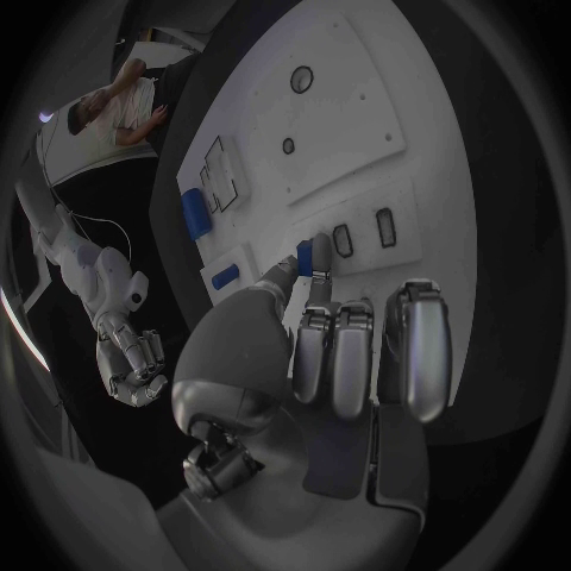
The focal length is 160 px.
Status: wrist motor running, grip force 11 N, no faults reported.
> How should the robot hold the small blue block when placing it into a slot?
Gently, between finger and thumb
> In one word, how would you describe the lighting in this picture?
Dim
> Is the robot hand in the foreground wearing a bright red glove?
No, it isn't
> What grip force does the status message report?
11 N
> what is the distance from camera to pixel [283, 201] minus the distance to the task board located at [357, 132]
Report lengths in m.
Close to 0.057 metres.
